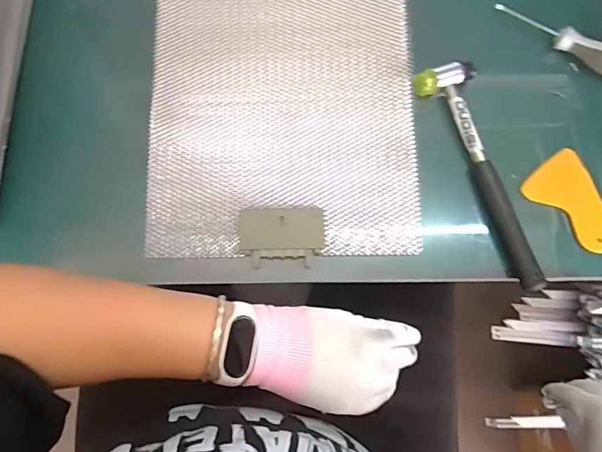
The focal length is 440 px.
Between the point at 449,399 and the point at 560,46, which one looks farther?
the point at 449,399

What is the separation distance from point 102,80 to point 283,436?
0.869 metres

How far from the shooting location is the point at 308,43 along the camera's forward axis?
0.484 metres

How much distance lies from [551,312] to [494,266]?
0.232 metres

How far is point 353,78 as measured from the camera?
478mm

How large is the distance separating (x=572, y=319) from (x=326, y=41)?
1.573ft

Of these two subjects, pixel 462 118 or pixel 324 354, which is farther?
pixel 462 118

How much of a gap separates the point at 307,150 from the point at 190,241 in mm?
153

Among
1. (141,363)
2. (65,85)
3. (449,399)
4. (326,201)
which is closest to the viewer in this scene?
(141,363)

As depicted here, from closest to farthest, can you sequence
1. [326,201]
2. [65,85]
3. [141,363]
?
[141,363], [326,201], [65,85]

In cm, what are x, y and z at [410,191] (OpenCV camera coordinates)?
(10.9, -3.4, 44.9)

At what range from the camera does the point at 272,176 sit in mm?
455

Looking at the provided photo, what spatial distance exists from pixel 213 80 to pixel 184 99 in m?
0.038

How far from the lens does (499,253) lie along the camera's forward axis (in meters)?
0.456

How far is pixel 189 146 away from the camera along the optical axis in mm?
454

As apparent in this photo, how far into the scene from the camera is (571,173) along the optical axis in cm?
46.7

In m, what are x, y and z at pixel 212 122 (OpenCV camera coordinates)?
(-0.094, -0.110, 0.462)

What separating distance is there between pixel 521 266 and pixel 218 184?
12.16 inches

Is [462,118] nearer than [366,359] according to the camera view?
No

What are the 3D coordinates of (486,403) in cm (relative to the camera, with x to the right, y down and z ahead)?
(44.1, 42.2, 109.0)

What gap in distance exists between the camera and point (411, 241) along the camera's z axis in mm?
445

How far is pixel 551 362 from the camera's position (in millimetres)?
1021

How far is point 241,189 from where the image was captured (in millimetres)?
450
